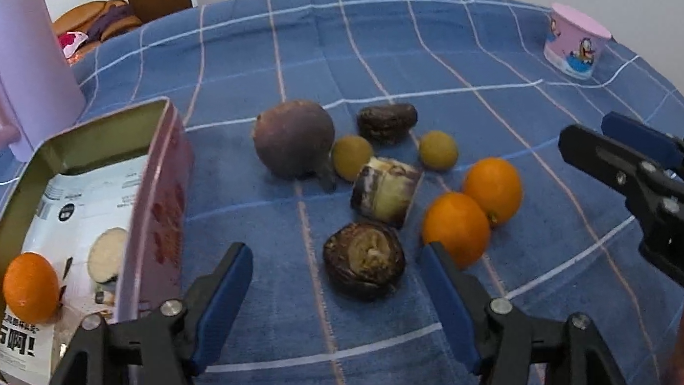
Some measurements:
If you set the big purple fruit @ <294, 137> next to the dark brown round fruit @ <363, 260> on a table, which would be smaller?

the dark brown round fruit

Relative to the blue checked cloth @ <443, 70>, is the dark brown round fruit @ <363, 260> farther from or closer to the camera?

closer

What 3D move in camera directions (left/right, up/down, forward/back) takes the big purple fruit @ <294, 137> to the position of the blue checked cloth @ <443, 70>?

right 136 mm; up 87 mm; forward 127 mm

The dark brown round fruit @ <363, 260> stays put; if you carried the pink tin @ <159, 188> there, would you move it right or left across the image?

right

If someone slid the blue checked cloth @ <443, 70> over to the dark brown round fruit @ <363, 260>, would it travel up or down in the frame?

down

